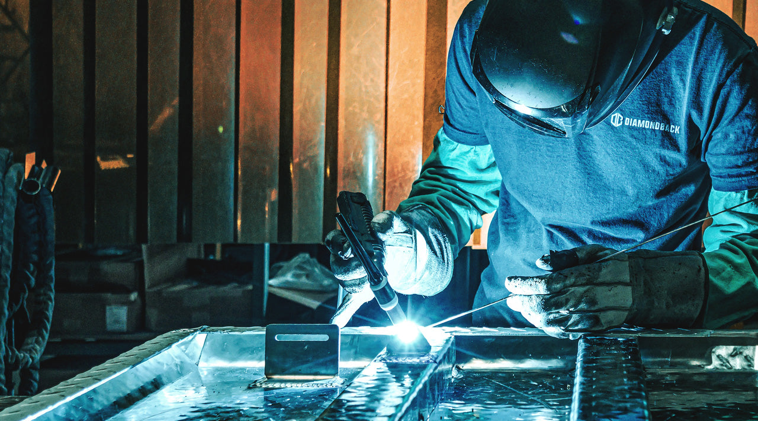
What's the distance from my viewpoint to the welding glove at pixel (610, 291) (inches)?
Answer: Somewhere near 38.4 in.
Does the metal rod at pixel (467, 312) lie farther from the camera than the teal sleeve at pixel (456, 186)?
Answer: No
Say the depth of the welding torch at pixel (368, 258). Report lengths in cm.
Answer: Close to 106.0 cm.
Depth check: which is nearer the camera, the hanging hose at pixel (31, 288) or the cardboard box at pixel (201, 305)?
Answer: The hanging hose is closer.
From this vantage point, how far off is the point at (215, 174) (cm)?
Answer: It's about 214.9 cm away.
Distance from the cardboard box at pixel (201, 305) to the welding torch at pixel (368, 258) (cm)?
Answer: Best guess: 117.8 cm.
